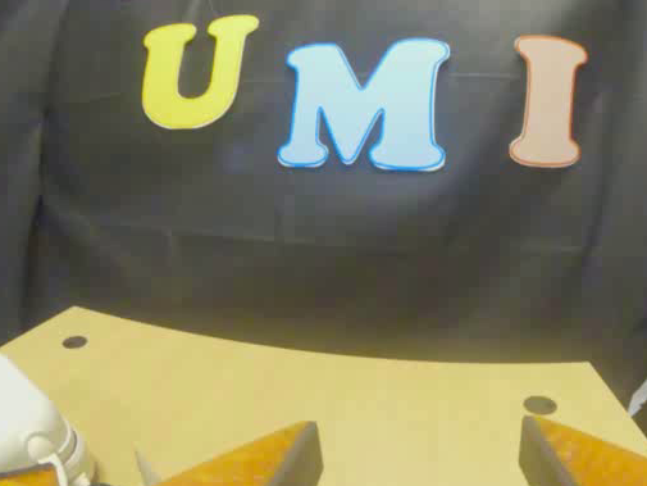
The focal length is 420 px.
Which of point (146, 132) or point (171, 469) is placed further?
point (146, 132)

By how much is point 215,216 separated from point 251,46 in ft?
1.51

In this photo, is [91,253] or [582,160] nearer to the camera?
[582,160]

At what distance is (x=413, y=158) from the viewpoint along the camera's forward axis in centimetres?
78.4

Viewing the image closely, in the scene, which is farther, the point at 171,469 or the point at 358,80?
the point at 358,80

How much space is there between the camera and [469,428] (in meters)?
0.47

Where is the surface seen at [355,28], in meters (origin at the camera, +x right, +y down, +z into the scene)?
(0.045, -0.533, 0.792)

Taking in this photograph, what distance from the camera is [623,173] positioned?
0.62m

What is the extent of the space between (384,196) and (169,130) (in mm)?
572

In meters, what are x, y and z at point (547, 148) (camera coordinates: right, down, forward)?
(0.429, -0.213, 0.691)

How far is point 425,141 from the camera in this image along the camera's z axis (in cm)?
77.2

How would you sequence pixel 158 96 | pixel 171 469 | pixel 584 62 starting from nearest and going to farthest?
pixel 171 469
pixel 584 62
pixel 158 96

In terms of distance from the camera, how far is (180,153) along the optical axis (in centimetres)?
94.2

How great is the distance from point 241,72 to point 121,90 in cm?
38.8

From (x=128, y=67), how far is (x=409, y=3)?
767mm

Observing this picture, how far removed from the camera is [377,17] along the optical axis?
774mm

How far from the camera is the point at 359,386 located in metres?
0.58

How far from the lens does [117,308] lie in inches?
41.93

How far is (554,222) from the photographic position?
2.308 feet

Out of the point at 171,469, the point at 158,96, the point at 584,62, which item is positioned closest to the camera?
the point at 171,469

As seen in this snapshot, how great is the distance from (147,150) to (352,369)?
773 millimetres

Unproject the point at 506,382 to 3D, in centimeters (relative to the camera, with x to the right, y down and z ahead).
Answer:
(27.5, 25.3, 56.0)

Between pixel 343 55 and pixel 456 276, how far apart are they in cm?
58.5
